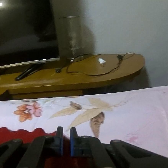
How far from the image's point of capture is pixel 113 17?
0.918m

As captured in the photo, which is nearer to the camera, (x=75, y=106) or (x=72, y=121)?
(x=72, y=121)

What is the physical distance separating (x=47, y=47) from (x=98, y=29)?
41.0cm

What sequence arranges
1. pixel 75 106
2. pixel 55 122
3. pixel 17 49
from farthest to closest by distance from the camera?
pixel 17 49 > pixel 75 106 > pixel 55 122

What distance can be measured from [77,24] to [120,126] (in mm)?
750

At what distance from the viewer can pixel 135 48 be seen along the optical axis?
100.7 centimetres

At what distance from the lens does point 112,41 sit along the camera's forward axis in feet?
3.240

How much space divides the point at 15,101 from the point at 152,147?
32.8 centimetres

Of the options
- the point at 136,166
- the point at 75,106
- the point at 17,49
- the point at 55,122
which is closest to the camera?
the point at 136,166

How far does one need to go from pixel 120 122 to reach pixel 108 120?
24 mm

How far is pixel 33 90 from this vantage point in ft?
2.084

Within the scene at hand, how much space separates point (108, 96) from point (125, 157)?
26.1 centimetres

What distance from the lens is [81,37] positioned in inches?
34.08

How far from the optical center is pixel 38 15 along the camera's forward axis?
0.662 meters

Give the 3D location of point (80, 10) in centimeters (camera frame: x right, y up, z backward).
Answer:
(-1.2, 50.7, -89.5)

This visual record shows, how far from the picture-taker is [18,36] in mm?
700

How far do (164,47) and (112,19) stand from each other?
1.522 ft

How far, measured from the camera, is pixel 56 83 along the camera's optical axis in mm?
643

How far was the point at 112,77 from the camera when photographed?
671 millimetres

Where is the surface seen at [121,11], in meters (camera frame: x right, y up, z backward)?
(0.267, 0.512, -0.897)

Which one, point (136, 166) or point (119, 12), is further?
point (119, 12)

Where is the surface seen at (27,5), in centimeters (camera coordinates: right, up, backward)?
(-28.2, 42.4, -63.3)

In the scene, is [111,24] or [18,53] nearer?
[18,53]
